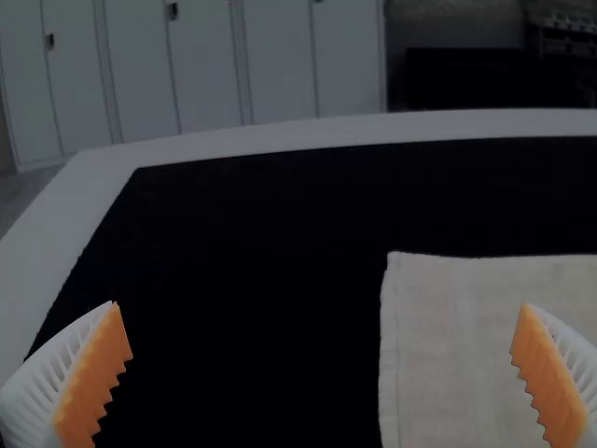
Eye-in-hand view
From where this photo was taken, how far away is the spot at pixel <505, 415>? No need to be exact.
about 1 foot

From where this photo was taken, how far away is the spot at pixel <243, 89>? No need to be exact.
about 11 feet

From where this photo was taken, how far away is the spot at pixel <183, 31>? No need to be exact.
about 11 feet

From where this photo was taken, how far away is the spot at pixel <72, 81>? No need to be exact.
about 11 feet

